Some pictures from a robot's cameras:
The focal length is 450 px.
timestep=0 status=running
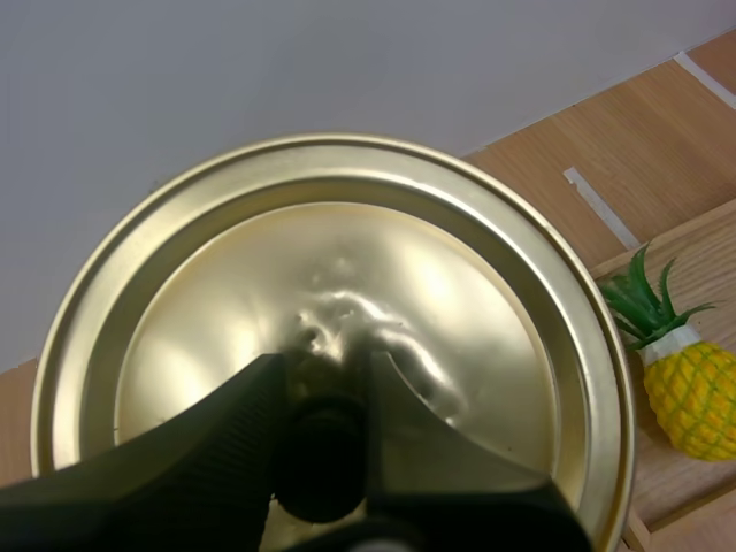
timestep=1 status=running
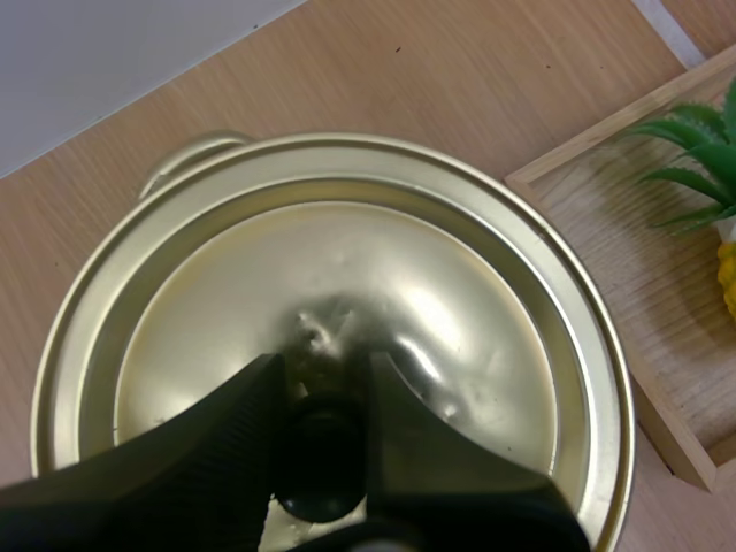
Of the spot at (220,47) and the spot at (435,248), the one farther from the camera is the spot at (220,47).
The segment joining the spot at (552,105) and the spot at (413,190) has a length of 14.1 cm.
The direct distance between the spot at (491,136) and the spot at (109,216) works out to 20.8 cm.
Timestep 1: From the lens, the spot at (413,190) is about 13.9 cm away.
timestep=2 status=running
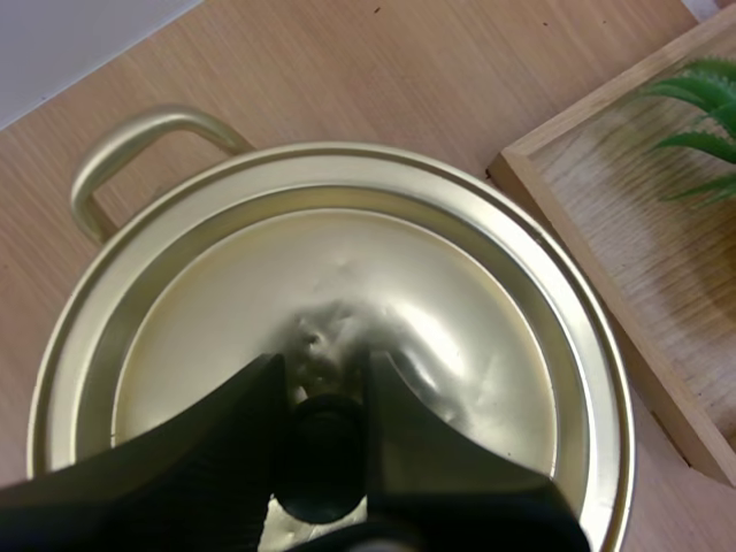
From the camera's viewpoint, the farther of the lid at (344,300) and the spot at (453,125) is the spot at (453,125).
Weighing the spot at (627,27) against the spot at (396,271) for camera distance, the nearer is the spot at (396,271).
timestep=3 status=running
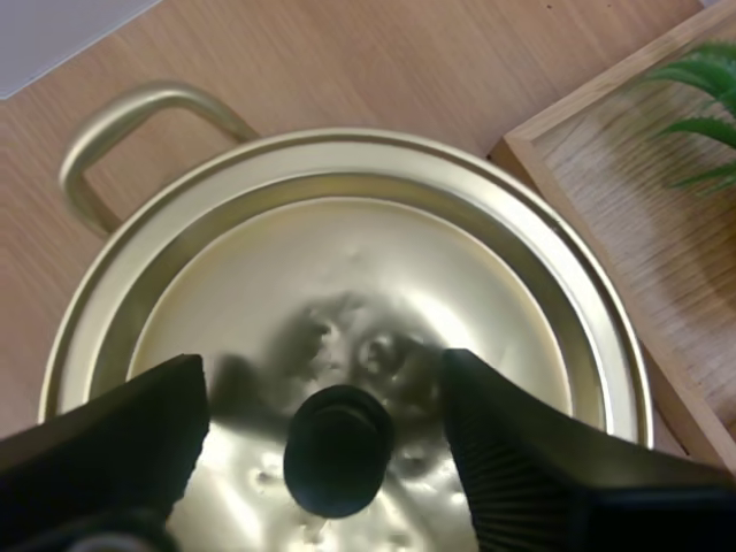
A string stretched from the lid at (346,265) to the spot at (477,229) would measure 4.0 cm.
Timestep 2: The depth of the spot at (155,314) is 14.0 cm.
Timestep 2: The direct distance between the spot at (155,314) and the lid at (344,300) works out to 6.0 cm.
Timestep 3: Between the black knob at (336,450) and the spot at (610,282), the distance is 8.8 cm.
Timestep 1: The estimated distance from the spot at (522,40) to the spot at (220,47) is 16.6 cm.
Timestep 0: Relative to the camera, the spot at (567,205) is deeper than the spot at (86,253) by 7.0 cm.
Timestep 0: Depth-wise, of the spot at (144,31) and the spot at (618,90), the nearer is the spot at (144,31).
